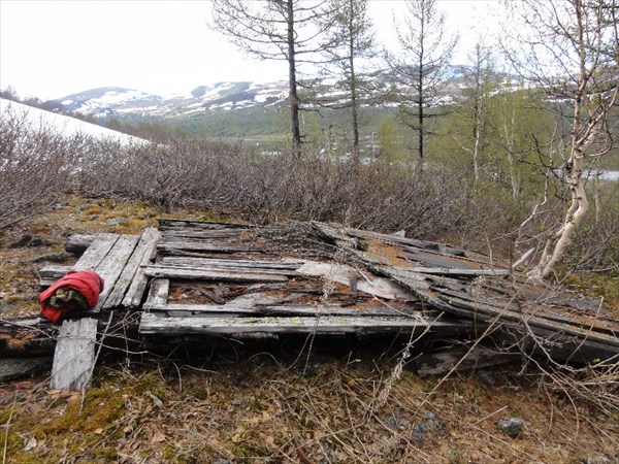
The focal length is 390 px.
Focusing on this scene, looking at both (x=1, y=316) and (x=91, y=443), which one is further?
(x=1, y=316)

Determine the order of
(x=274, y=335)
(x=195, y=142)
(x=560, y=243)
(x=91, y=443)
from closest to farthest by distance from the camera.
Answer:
1. (x=91, y=443)
2. (x=274, y=335)
3. (x=560, y=243)
4. (x=195, y=142)

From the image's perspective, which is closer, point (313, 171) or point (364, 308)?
point (364, 308)

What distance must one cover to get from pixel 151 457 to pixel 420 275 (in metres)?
2.89

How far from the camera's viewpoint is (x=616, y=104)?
4684 mm

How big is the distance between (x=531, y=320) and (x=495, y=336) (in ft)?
1.07

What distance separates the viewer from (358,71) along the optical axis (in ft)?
53.0

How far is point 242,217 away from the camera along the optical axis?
803cm

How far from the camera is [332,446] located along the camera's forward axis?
249 cm

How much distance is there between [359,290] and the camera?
3750 mm

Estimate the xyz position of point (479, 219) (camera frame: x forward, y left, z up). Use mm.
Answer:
(8547, -3689, 280)

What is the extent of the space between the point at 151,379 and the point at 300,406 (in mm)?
1054

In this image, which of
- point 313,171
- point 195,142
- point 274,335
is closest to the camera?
point 274,335

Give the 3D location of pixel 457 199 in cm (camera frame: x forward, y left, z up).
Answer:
(947, -357, 78)

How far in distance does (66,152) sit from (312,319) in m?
8.18

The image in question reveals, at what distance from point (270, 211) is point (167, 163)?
3.27 m

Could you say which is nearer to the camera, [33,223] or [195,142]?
[33,223]

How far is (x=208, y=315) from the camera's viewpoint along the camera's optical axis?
3.01 meters

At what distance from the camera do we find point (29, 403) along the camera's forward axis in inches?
95.2

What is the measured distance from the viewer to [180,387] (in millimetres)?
2723

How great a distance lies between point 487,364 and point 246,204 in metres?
5.64

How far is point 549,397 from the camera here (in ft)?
10.7

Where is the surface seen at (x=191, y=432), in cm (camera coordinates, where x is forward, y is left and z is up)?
(235, 71, -120)
